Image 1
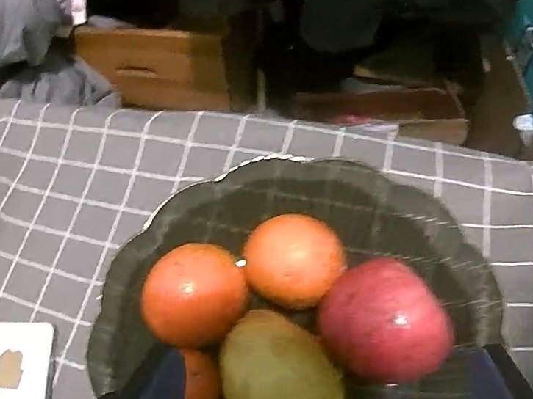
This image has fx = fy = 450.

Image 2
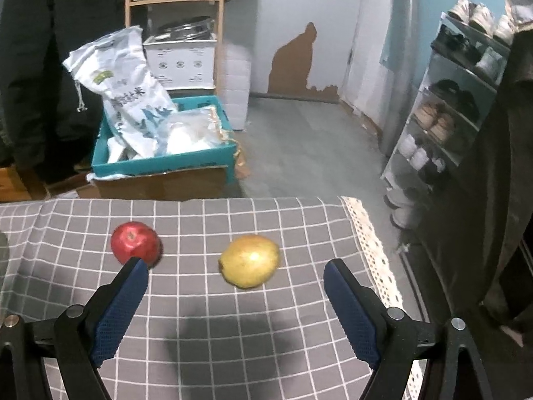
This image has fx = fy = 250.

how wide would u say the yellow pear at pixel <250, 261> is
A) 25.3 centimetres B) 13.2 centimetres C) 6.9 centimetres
C
